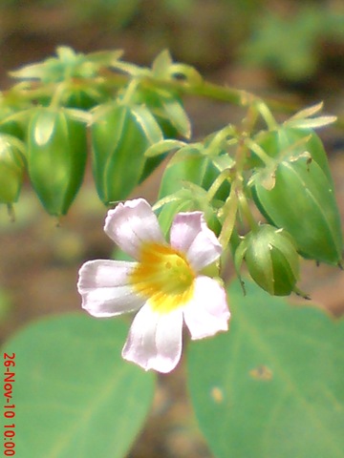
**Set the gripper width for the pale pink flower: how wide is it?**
Approximately 12 millimeters.

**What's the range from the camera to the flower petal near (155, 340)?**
Approximately 80 millimeters.

